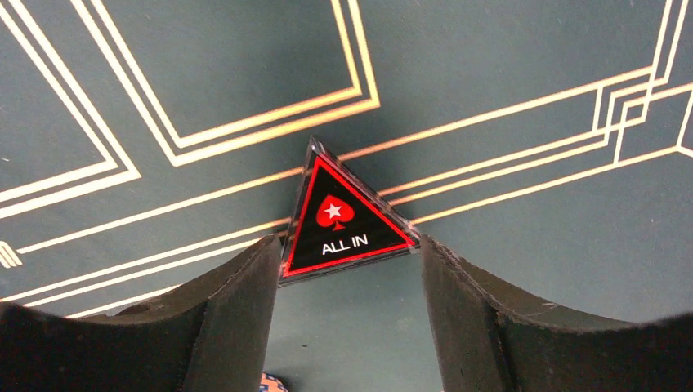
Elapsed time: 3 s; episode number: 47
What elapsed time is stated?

The stated elapsed time is 3 seconds.

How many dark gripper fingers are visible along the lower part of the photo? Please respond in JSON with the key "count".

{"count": 2}

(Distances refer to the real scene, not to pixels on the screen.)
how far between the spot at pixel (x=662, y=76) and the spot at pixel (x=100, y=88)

Approximately 0.199 m.

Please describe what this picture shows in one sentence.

The picture shows a black triangular marker with a red border and the words "ALL IN" lying on a dark surface decorated with pale geometric lines, with the dark fingers of a gripper on either side of it.

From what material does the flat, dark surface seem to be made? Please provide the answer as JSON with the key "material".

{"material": "fabric"}

